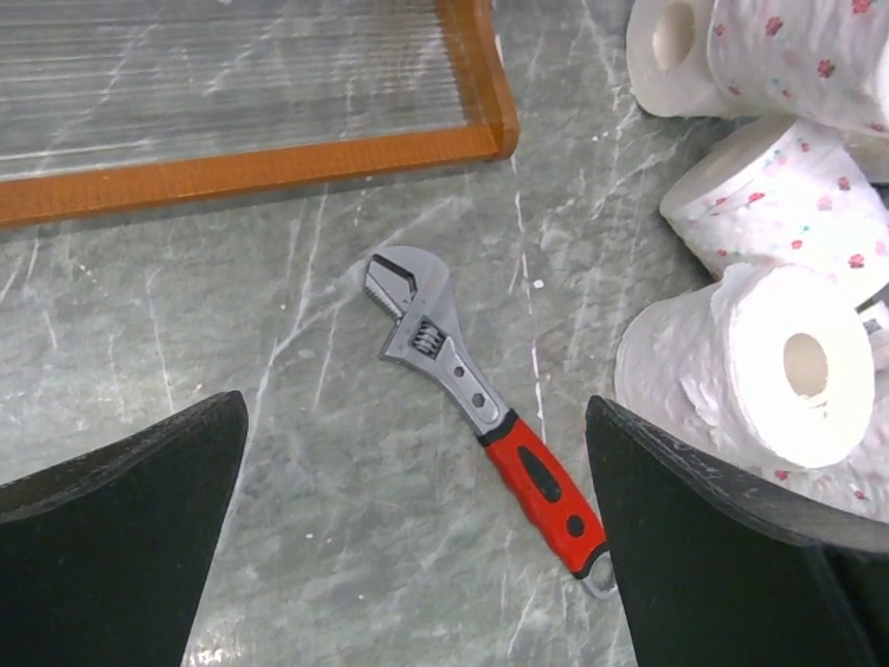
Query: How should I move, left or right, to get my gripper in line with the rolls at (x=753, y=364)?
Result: Right
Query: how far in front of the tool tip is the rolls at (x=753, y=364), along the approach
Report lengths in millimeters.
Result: Roughly 109 millimetres
